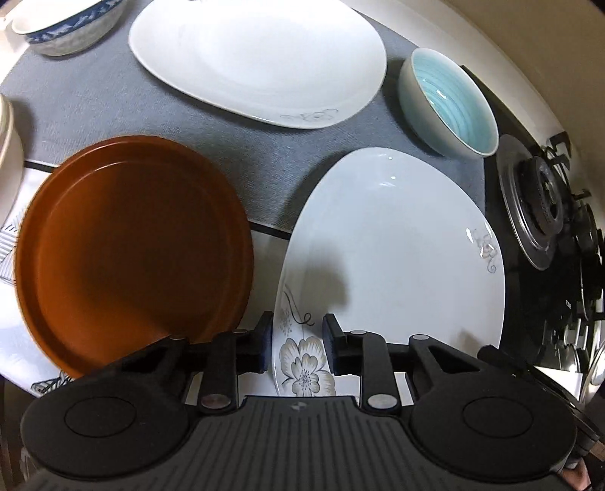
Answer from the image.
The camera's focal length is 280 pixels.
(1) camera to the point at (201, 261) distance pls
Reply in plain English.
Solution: 15.1 cm.
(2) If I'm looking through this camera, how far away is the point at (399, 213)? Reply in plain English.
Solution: Approximately 20.1 cm.
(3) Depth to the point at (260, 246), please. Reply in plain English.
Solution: Roughly 16.9 cm.
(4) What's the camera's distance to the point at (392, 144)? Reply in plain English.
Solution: About 21.7 cm.
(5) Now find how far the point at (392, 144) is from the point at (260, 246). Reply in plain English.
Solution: ~14.2 cm
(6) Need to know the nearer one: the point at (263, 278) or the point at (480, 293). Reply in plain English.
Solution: That would be the point at (263, 278).
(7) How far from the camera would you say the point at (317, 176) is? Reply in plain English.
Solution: Maybe 18.7 cm.
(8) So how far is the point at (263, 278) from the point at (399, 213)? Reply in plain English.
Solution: Approximately 11.0 cm.
